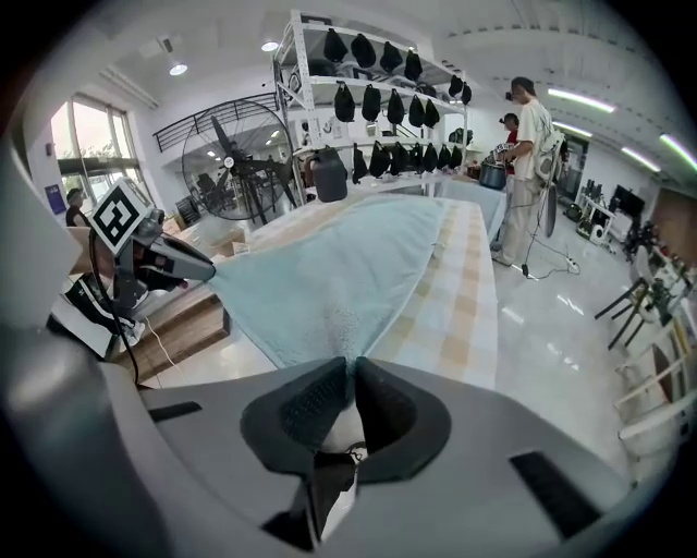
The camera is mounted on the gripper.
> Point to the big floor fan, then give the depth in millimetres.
(235,154), 763 mm
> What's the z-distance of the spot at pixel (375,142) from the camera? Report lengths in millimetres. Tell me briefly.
1010 mm from the camera.
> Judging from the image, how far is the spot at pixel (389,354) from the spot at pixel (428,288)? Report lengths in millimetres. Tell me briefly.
About 120 mm, straight-line.
